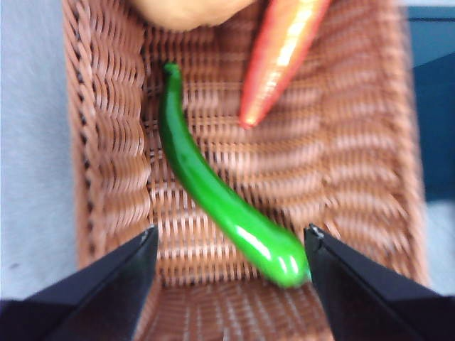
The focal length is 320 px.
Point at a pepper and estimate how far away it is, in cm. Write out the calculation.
Location: (221, 195)
Endpoints: (161, 99), (293, 287)
Size in pixels = √((293 - 161)² + (287 - 99)²) = 230 px
Actual size ≈ 14.5 cm
Distance from the camera = focal length × actual size / size in pixels = 320 × 14.5 / 230 = 20.2 cm
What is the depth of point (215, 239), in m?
0.22
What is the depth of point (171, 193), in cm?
21.7
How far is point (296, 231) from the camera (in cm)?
23.3
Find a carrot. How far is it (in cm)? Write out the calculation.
Location: (281, 60)
Endpoints: (253, 48), (298, 68)
Size in pixels = √((298 - 253)² + (68 - 48)²) = 49 px
Actual size ≈ 3.3 cm
Distance from the camera = focal length × actual size / size in pixels = 320 × 3.3 / 49 = 21.6 cm
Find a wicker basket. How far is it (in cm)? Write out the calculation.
Location: (107, 178)
Endpoints: (75, 176), (418, 160)
Size in pixels = √((418 - 75)² + (176 - 160)²) = 343 px
Actual size ≈ 18.8 cm
Distance from the camera = focal length × actual size / size in pixels = 320 × 18.8 / 343 = 17.5 cm
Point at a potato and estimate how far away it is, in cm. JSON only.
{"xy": [188, 11], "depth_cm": 18.6}
